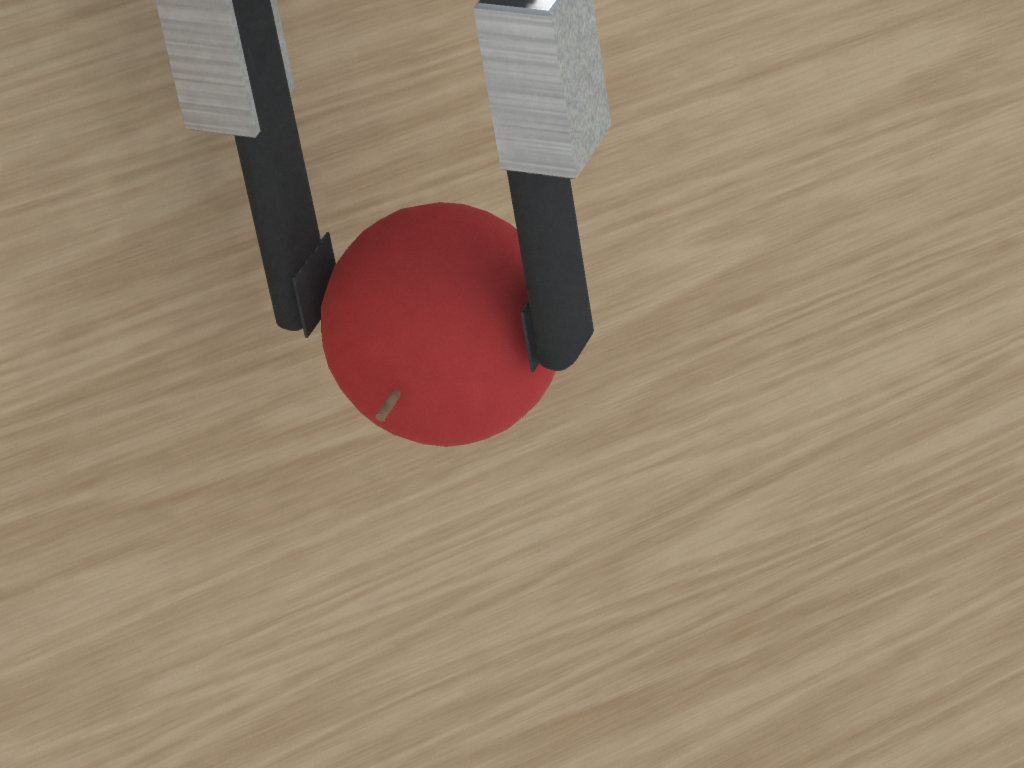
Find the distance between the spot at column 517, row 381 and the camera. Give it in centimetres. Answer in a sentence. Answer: I'd estimate 90.4 centimetres.
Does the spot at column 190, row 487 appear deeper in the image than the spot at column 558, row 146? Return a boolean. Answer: true
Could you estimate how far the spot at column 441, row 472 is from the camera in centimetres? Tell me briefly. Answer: About 103.9 centimetres from the camera.
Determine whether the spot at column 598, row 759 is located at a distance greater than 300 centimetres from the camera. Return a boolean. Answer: false
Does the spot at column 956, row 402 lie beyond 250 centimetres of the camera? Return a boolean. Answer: false
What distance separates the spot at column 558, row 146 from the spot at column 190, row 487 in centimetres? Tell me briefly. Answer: About 18.7 centimetres.
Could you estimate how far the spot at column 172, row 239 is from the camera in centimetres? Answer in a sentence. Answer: Its depth is about 94.2 centimetres.
